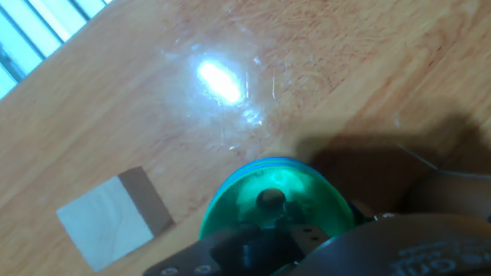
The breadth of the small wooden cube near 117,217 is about 6.3 cm.
